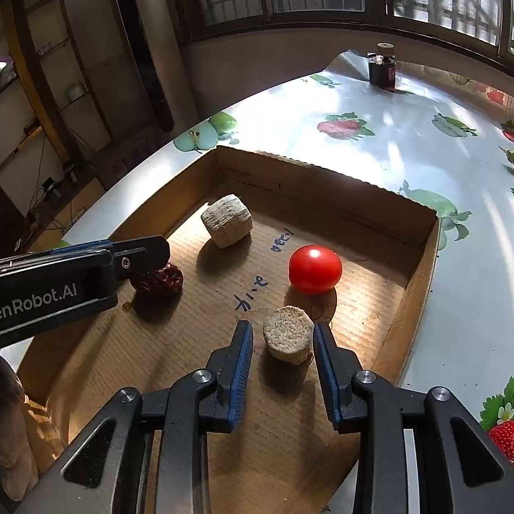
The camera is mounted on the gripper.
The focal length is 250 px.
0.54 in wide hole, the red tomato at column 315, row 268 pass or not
nope
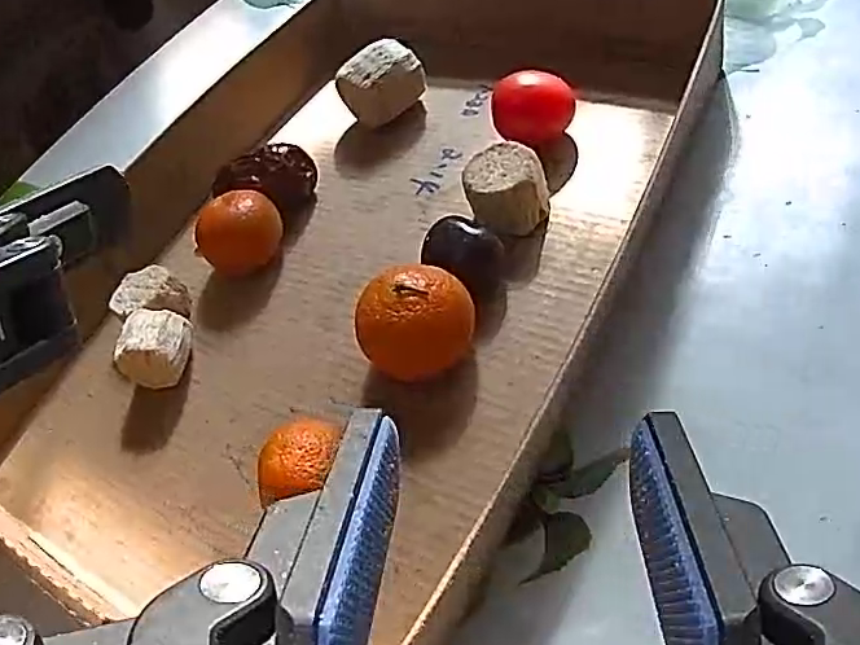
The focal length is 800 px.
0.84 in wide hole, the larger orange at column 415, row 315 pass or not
nope
